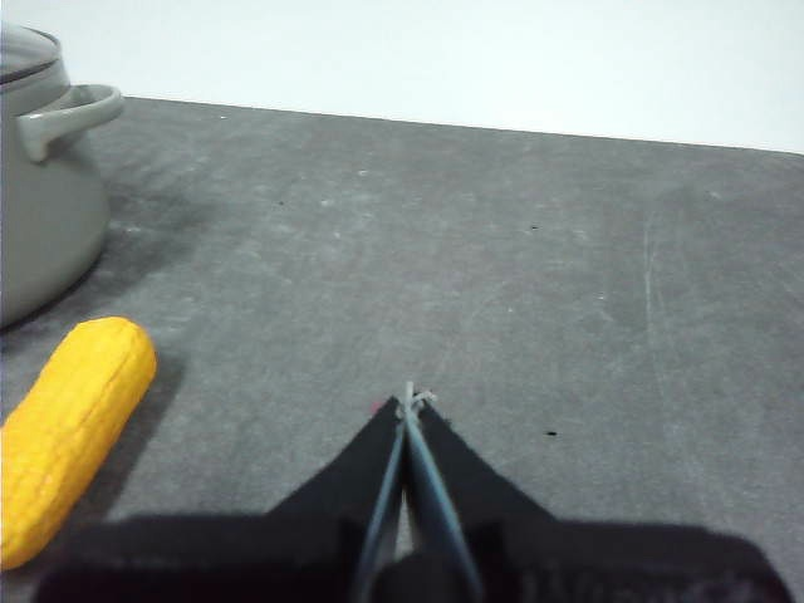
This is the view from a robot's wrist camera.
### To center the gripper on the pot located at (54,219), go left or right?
That's left.

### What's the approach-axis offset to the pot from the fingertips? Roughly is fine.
Around 212 millimeters to go.

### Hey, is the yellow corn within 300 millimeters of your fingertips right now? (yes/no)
yes

